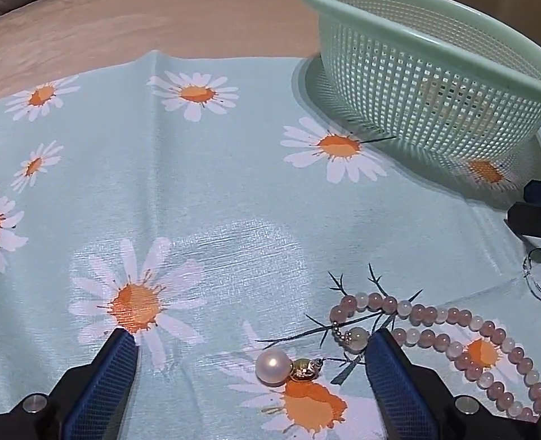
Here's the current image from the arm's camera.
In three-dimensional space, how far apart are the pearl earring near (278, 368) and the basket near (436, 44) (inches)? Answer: 5.7 inches
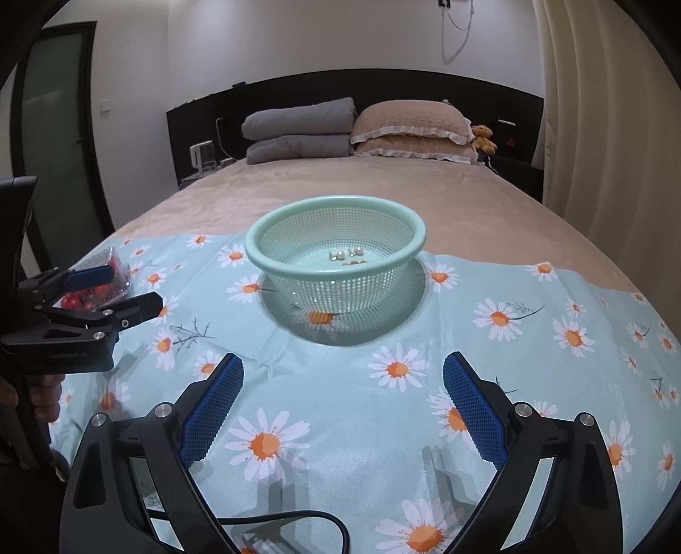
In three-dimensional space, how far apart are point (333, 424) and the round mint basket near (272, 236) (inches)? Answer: 9.8 inches
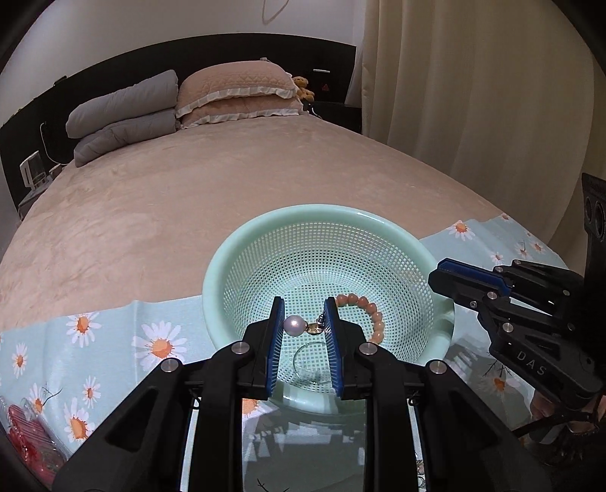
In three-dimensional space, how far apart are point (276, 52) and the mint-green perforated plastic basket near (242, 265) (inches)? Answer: 66.2 inches
